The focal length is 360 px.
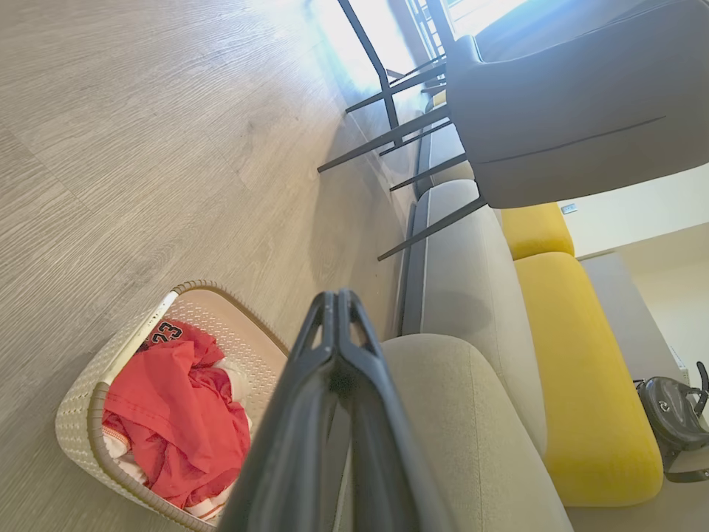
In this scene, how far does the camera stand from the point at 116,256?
49.8 centimetres

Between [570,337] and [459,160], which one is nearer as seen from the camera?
[459,160]

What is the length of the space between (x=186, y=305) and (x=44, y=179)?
0.806 ft

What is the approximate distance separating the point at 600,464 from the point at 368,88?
6.144ft

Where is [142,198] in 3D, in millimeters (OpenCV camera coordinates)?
(-338, -108, 559)

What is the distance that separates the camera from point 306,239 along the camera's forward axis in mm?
935

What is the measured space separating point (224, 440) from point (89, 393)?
21.7 centimetres

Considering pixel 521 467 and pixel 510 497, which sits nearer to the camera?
pixel 510 497

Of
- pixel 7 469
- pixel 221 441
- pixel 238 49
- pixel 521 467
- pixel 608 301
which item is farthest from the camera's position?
pixel 608 301

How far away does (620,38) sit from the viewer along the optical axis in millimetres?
740

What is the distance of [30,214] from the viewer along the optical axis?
417 mm

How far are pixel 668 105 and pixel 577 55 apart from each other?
225mm

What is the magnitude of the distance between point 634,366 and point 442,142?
5.380ft

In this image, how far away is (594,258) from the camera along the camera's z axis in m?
2.593

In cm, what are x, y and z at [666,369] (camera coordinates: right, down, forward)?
(165.1, 55.1, 190.5)

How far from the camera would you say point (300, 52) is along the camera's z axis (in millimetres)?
1222

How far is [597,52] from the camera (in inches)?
30.18

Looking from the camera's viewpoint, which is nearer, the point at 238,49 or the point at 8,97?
the point at 8,97

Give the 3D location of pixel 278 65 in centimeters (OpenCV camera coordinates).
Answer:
(-23.1, -60.7, 105.8)

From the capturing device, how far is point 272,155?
90.8 centimetres

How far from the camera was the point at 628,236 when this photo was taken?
2633 millimetres

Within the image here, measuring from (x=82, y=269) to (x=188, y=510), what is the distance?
0.331 meters

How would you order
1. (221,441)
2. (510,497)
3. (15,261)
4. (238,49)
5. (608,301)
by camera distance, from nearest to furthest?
1. (15,261)
2. (221,441)
3. (510,497)
4. (238,49)
5. (608,301)
